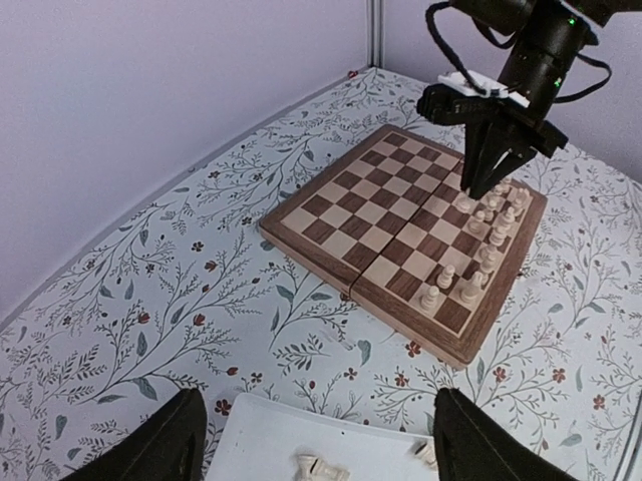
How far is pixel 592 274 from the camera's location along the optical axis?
352 mm

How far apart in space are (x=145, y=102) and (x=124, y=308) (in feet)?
0.974

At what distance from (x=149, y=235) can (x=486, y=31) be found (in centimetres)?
47.7

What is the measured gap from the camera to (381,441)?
266mm

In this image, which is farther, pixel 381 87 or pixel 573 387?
pixel 381 87

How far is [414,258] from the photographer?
36.4 cm

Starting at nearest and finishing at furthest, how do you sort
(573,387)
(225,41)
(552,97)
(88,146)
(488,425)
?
(488,425), (552,97), (573,387), (88,146), (225,41)

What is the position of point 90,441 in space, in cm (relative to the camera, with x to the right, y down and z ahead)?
(-24.4, 22.1, 26.5)

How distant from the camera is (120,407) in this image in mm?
293

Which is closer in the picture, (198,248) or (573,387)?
(573,387)

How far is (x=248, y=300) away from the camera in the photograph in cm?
37.4

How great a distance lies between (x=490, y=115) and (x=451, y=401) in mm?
238

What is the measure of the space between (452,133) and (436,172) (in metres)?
0.160

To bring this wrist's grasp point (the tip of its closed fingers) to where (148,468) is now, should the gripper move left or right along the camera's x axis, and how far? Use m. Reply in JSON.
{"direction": "left", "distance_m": 0.038}

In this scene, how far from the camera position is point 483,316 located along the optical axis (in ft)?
1.025

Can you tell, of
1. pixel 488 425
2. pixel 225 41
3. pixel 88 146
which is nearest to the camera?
pixel 488 425

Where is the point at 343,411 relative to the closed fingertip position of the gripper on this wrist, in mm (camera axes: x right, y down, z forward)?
(23, 112, 196)

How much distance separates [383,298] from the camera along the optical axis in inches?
13.22

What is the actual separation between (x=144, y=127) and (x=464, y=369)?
0.531m

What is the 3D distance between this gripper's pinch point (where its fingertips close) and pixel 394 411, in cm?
23.2

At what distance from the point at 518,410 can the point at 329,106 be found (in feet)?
1.923

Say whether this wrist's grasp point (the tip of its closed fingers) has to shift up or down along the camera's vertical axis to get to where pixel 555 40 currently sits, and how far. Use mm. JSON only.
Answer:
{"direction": "up", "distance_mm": 217}

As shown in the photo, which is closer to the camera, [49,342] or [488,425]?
[488,425]

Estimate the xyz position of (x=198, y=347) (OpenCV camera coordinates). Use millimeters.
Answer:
(-129, 120, 339)

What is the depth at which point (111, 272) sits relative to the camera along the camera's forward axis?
411mm

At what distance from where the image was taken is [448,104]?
0.219 meters

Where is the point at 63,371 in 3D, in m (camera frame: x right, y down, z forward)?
(-0.312, 0.166, 0.317)
